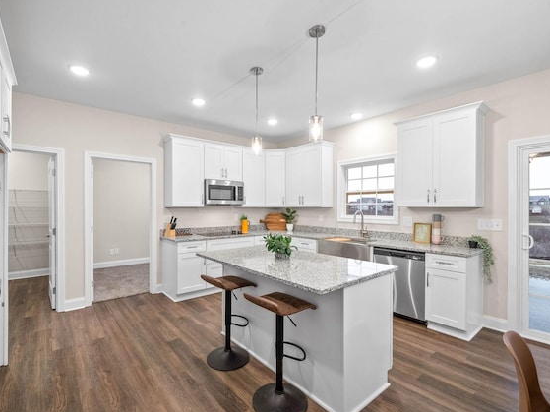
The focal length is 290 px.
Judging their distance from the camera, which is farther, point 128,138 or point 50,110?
point 128,138

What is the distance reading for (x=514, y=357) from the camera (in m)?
1.21

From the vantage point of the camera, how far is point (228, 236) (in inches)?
182

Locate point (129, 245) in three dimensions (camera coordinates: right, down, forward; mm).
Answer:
(-3364, 907, 6490)

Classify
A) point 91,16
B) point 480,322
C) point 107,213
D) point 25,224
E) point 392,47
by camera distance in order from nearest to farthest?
point 91,16
point 392,47
point 480,322
point 25,224
point 107,213

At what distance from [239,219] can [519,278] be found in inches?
159

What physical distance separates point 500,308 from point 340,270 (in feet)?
7.86

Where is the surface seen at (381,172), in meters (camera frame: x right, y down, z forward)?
(1.62, -0.51, 4.53)

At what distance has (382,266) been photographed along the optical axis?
7.53 ft

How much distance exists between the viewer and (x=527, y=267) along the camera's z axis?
318 centimetres

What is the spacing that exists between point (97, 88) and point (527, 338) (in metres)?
5.43

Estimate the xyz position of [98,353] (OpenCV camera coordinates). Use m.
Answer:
(-1.66, 1.39, 2.63)

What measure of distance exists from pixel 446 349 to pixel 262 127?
392 cm

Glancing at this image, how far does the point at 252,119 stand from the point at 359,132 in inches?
67.0

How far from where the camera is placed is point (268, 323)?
2.48 meters

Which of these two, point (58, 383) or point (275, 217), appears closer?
point (58, 383)

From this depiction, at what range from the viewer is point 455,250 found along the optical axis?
10.6 ft

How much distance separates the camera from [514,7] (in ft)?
6.83

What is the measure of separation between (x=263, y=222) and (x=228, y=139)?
176 centimetres

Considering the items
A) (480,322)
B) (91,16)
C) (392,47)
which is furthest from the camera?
(480,322)

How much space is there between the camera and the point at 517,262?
10.5 ft

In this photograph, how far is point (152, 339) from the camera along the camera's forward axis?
2927mm

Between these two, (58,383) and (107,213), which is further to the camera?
(107,213)
